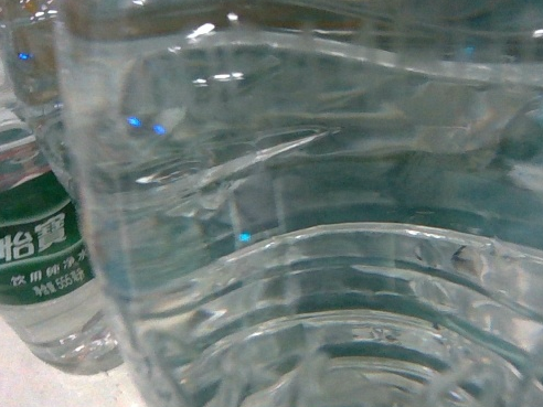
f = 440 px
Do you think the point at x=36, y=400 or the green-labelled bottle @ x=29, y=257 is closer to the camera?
Of the point at x=36, y=400 and the green-labelled bottle @ x=29, y=257, the one in front from the camera's view is the green-labelled bottle @ x=29, y=257.
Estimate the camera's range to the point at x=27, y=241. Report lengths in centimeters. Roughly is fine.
The distance from the camera to the point at x=27, y=241 is 17 centimetres.
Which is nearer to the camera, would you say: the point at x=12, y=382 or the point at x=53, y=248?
Comparing the point at x=12, y=382 and the point at x=53, y=248, the smaller distance from the camera belongs to the point at x=53, y=248.
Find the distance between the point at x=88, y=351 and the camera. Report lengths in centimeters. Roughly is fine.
The distance between the lens and the point at x=88, y=351 is 22 centimetres.
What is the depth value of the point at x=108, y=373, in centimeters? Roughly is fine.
The point at x=108, y=373 is at a depth of 23 centimetres.
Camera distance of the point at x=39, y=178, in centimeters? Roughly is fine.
The range from the camera to the point at x=39, y=178 is 16 centimetres.
